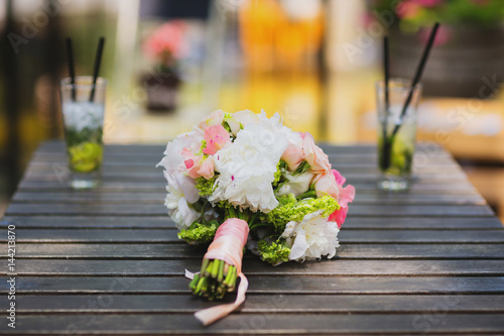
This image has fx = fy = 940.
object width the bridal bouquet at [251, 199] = 21.9 centimeters
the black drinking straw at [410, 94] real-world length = 23.3 centimeters
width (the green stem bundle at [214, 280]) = 5.3 centimeters
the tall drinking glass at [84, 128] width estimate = 5.7 centimeters
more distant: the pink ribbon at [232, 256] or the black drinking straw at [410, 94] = The black drinking straw
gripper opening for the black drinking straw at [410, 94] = 0.7 centimeters
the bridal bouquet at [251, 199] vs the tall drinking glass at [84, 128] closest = The bridal bouquet
